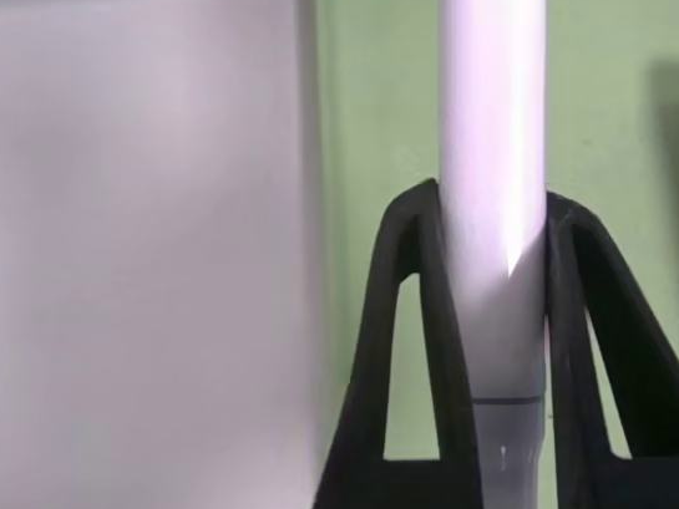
> Need depth of pixel (x=669, y=498) from the camera. Round it. Spell it out.
seven centimetres
> what is the distance from camera to pixel (x=325, y=224) minus the distance to pixel (x=523, y=332)
Round it. Spell it out.
fourteen centimetres
> For this image, determine the depth of pixel (x=5, y=368). Round it. Spell it out.
twenty-five centimetres
> How much distance separates the camera from pixel (x=267, y=194)? Round it. Spell it out.
twenty-five centimetres
> Tell me how far into the scene pixel (x=319, y=469) sits, measured from the camera. Round it. Spell it out.
twenty-three centimetres
> What depth would a depth sensor at the camera report for pixel (x=187, y=403)? Round it. Spell it out.
twenty-four centimetres
> Based on this photo, what's the distance between pixel (x=319, y=469) and pixel (x=5, y=368)? Round it. Spell it out.
ten centimetres
> What's the as-the-crow-flies distance from pixel (x=267, y=194) to pixel (x=523, y=332)? Round it. Spell it out.
fifteen centimetres
